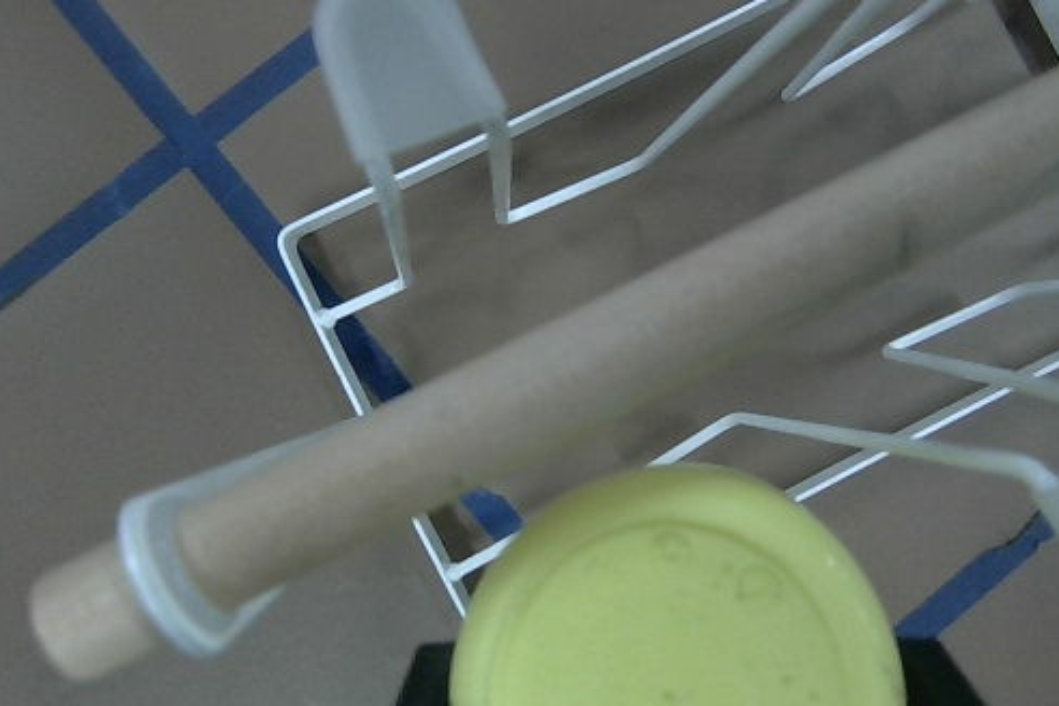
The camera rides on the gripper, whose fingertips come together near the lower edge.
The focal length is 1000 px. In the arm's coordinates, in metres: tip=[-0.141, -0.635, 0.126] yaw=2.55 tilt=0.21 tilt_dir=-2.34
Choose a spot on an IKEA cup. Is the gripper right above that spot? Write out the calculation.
IKEA cup: at (676, 661)
Going straight down, the gripper lands at: (674, 687)
Error right in the image ~ -0.003 m
Error up in the image ~ 0.011 m
Image right, in the arm's axes = (cos(yaw), sin(yaw)) = (cos(2.55), sin(2.55)) = (-0.830, 0.558)
Image up, in the arm's axes = (-sin(yaw), cos(yaw)) = (-0.558, -0.830)
Move = error right * image right + error up * image up = -0.003 * (-0.830, 0.558) + 0.011 * (-0.558, -0.830) = (-0.004, -0.011) m
New position = tip + move = (-0.141, -0.635) + (-0.004, -0.011) = (-0.145, -0.646) m
Distance to move = sqrt((-0.004)**2 + (-0.011)**2) = 0.012 m
Lined up (within 0.02 m)? 0.012 < 0.02, so yes
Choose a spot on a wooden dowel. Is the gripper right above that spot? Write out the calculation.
Wooden dowel: at (769, 252)
Going straight down, the gripper lands at: (674, 687)
Error right in the image ~ 0.006 m
Error up in the image ~ 0.061 m
Image right, in the arm's axes = (cos(yaw), sin(yaw)) = (cos(2.55), sin(2.55)) = (-0.830, 0.558)
Image up, in the arm's axes = (-sin(yaw), cos(yaw)) = (-0.558, -0.830)
Move = error right * image right + error up * image up = 0.006 * (-0.830, 0.558) + 0.061 * (-0.558, -0.830) = (-0.039, -0.047) m
New position = tip + move = (-0.141, -0.635) + (-0.039, -0.047) = (-0.180, -0.682) m
Distance to move = sqrt((-0.039)**2 + (-0.047)**2) = 0.061 m
Lined up (within 0.02 m)? 0.061 >= 0.02, so no
